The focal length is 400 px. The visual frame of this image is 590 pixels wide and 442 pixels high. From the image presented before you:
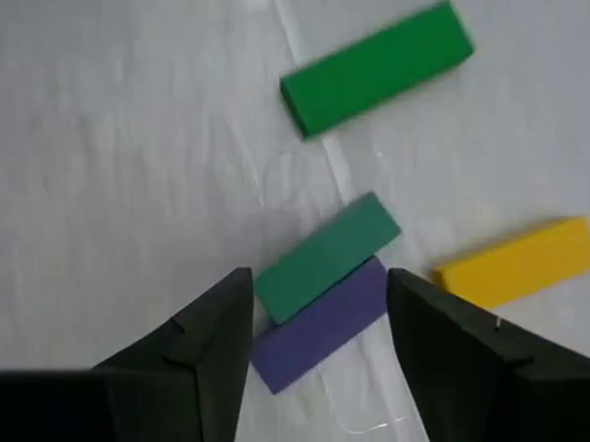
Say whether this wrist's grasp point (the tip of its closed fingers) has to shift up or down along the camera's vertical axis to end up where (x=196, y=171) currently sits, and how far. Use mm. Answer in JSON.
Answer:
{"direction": "up", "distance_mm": 44}

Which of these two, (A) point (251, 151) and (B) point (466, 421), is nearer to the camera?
(B) point (466, 421)

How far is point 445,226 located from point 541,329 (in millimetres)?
72

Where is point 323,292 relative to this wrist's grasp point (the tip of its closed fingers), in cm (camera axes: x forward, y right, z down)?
(7.7, 0.7, 1.5)

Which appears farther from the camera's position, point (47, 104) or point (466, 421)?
point (47, 104)

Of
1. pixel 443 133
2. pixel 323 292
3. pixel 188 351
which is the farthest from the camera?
pixel 443 133

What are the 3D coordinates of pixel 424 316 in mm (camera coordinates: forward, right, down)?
(84, 27, 20)

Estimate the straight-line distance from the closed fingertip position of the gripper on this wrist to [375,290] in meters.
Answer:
0.084

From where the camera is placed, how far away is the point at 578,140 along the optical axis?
0.212m

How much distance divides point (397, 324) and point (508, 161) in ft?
0.495

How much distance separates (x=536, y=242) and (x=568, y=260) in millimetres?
17

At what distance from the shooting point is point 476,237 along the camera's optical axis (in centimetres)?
20.6

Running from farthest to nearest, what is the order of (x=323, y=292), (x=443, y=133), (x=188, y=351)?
(x=443, y=133), (x=323, y=292), (x=188, y=351)

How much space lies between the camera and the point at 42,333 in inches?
7.52

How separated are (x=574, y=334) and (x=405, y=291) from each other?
6.66 inches

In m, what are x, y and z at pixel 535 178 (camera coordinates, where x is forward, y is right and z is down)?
(0.210, 0.124, -0.022)

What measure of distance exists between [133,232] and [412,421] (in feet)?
0.553

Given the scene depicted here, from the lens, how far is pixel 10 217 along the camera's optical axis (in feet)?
0.632

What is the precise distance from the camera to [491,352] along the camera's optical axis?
6.3 centimetres

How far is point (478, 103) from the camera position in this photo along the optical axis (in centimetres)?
21.0

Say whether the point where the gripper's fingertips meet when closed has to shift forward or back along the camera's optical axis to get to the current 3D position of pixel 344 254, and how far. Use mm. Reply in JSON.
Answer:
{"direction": "forward", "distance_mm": 76}

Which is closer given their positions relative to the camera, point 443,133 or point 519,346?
point 519,346

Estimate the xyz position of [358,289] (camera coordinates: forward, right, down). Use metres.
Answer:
(0.185, 0.029, 0.031)

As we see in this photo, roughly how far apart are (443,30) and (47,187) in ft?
0.687

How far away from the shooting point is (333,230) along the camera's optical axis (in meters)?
0.186

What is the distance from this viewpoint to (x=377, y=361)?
0.200m

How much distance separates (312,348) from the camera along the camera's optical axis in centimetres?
18.3
